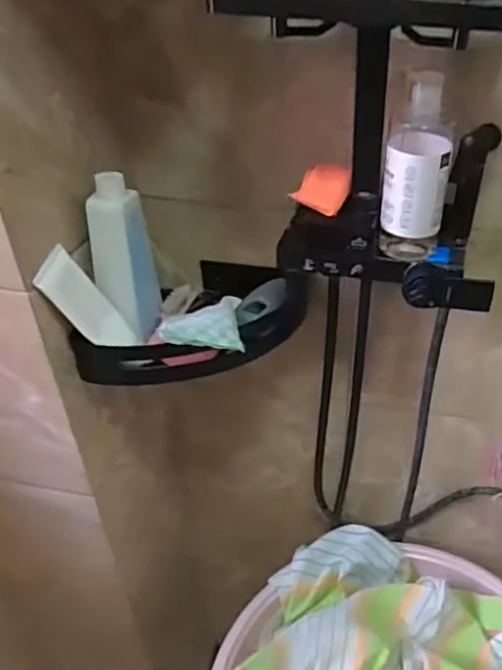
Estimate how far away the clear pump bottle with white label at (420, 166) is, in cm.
61.3
